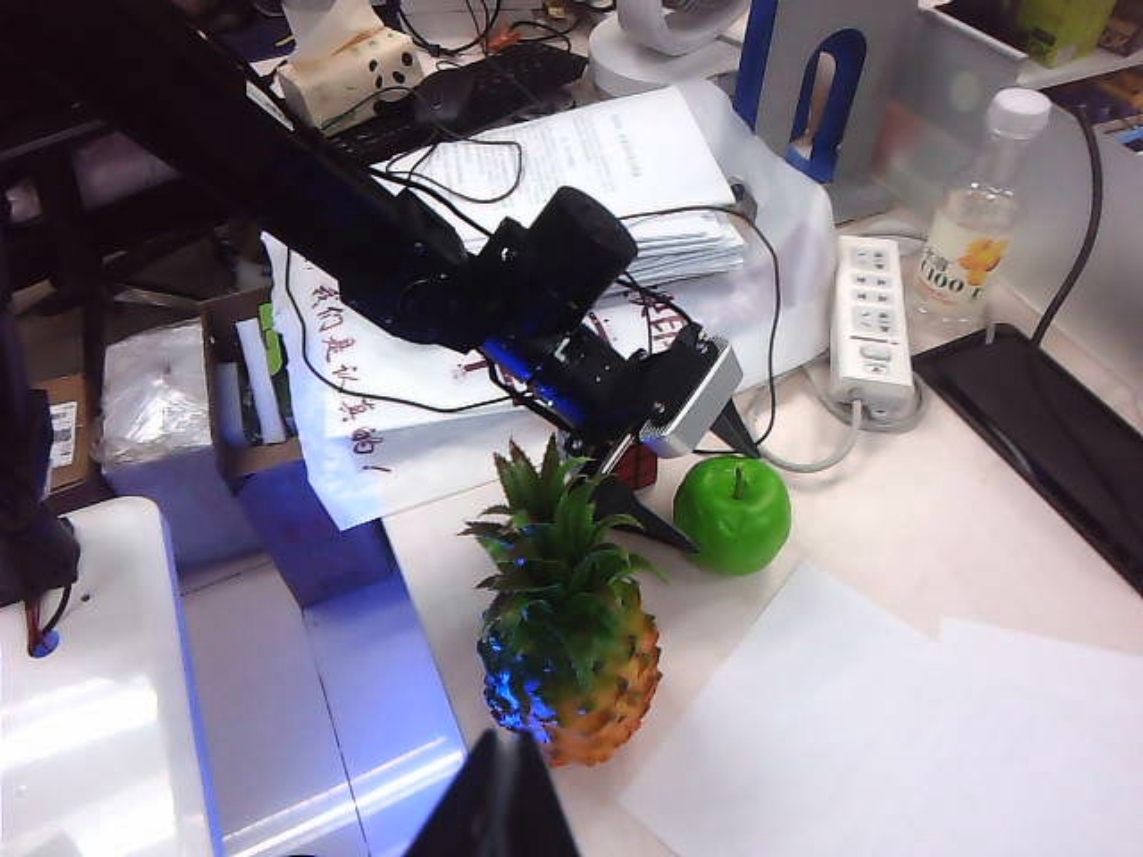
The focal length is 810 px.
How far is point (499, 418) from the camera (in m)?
0.647
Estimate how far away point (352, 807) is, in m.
1.172
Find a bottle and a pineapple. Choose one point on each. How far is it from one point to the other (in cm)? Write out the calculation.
Bottle: at (970, 236), depth ≈ 64.7 cm
Pineapple: at (568, 652), depth ≈ 36.6 cm
Difference across the image ≈ 40.3 cm
Depth difference = 64.7 − 36.6 = 28.1 cm
Distance = √(difference across the image² + depth difference²) = √(40.3² + 28.1²) = 49.1 cm
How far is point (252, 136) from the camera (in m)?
0.393
